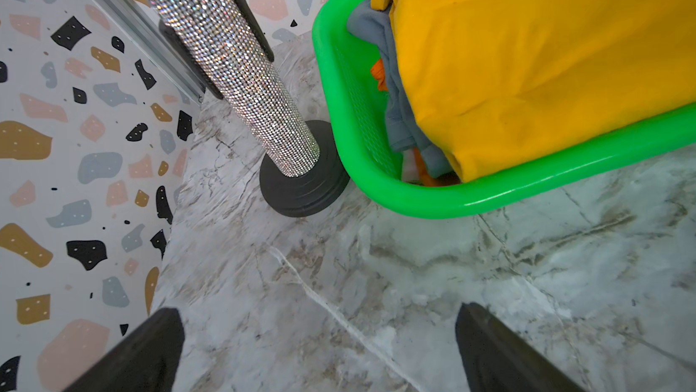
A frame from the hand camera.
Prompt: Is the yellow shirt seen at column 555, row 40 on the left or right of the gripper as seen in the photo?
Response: right

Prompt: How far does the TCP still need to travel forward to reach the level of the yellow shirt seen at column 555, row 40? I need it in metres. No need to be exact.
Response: roughly 0.13 m

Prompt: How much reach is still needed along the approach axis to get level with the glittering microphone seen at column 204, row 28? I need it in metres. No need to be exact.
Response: roughly 0.09 m

